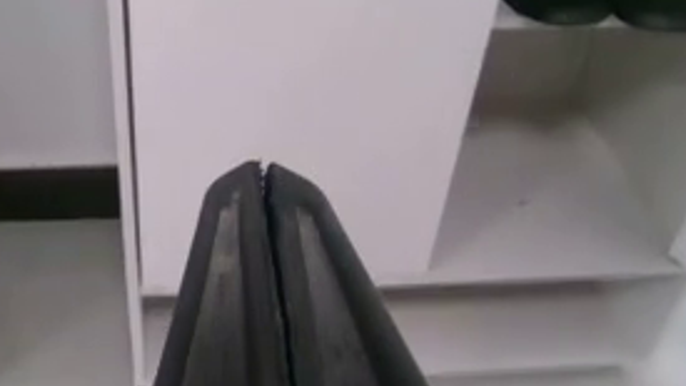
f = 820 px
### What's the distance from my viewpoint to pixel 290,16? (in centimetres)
52.0 centimeters.

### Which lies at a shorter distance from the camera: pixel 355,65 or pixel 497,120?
Pixel 355,65.

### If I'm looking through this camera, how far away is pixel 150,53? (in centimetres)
51.2 centimeters.

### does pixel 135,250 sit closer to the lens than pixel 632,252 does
Yes.

